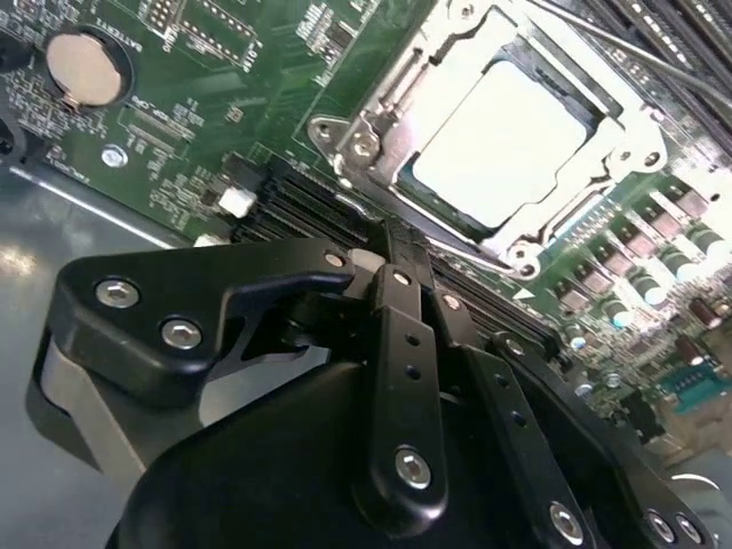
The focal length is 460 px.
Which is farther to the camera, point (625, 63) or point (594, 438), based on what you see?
point (625, 63)

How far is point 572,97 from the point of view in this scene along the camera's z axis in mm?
136

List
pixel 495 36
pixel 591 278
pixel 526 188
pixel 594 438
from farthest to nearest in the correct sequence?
pixel 591 278
pixel 526 188
pixel 495 36
pixel 594 438

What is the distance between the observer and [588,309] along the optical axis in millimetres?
189

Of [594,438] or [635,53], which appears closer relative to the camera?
[594,438]

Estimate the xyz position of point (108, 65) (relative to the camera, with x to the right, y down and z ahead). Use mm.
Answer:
(-72, -58, 127)

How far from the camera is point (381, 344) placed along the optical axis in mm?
86

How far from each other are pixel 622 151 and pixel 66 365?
157mm

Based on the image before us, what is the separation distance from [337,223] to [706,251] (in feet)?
0.439

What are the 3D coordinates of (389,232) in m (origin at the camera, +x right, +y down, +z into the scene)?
(0.008, -0.013, 0.148)

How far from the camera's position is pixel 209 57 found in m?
0.132

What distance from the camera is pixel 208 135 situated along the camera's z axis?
14.5 cm

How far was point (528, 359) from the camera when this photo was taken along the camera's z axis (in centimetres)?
11.7

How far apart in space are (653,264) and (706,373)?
0.071 metres

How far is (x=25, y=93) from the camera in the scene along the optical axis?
0.449ft

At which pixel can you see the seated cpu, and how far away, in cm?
(503, 142), 13.8 cm

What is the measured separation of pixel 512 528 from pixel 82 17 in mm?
159

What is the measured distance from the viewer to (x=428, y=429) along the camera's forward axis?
7.1cm
